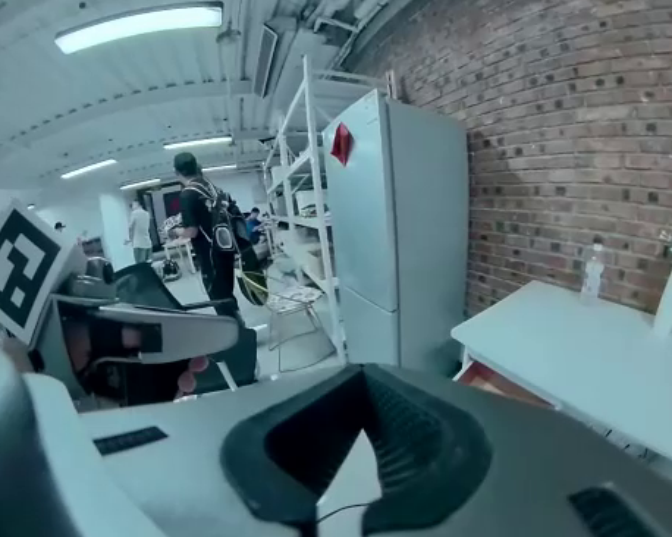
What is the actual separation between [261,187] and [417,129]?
415.7 centimetres

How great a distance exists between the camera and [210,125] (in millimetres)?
3376

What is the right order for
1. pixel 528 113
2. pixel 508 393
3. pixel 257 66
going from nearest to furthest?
1. pixel 508 393
2. pixel 528 113
3. pixel 257 66

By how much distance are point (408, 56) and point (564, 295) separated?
1646 millimetres

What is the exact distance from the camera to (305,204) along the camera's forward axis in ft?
5.439

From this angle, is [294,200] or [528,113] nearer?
[528,113]

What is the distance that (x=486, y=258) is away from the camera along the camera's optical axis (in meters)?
0.980

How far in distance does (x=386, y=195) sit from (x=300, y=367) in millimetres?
1328

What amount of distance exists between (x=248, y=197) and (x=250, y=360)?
12.988 feet

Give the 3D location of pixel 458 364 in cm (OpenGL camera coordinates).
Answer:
(77.2, -63.7, -125.0)

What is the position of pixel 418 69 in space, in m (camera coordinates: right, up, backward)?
(0.487, 1.242, -1.011)

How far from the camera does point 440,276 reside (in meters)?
0.961

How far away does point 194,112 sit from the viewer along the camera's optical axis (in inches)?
110.47

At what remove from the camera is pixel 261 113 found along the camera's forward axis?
3263 millimetres

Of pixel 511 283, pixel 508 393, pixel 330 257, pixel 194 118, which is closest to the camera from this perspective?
pixel 508 393

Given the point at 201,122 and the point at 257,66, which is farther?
the point at 201,122

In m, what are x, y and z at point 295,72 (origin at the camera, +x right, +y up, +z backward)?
(-0.483, 2.026, -1.828)

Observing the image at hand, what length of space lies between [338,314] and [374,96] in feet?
3.863

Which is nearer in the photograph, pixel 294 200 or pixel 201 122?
pixel 294 200

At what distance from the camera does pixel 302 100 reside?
4.069 feet

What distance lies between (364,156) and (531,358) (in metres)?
0.836

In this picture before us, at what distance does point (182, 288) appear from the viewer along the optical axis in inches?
140.25

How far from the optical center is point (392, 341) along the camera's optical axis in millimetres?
920
